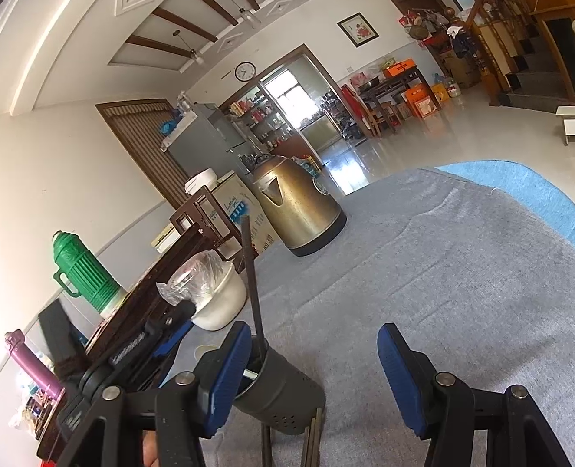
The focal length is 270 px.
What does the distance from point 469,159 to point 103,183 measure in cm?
296.6

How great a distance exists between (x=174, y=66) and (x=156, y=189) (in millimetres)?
2104

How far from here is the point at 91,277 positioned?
2.219ft

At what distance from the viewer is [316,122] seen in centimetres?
441.7

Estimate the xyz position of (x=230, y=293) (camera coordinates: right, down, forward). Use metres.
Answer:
(-0.133, 0.135, 0.592)

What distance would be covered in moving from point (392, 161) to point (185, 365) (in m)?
2.672

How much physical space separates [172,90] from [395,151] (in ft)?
11.470

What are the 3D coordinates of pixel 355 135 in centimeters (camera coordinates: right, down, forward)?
(115.5, -174.6, 436.3)

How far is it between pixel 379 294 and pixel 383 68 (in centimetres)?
442.0

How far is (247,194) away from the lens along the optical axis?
2.671 metres

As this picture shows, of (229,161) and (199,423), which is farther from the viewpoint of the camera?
(229,161)

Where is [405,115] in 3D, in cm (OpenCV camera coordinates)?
(181.0, -191.2, 362.6)

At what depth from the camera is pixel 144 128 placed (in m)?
2.732

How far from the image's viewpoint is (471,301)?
0.236 meters

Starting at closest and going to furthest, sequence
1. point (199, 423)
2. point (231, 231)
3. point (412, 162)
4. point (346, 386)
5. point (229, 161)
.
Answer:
point (199, 423), point (346, 386), point (231, 231), point (412, 162), point (229, 161)

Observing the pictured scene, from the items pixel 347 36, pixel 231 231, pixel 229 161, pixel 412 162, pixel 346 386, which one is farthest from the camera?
pixel 347 36

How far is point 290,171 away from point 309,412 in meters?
0.464

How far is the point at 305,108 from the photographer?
432.4 cm

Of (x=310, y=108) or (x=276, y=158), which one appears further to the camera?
(x=310, y=108)

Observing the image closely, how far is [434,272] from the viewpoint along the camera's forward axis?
0.310 m

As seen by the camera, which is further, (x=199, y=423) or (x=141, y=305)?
(x=141, y=305)

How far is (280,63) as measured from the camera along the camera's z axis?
3.843 metres

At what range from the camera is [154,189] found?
243.9cm
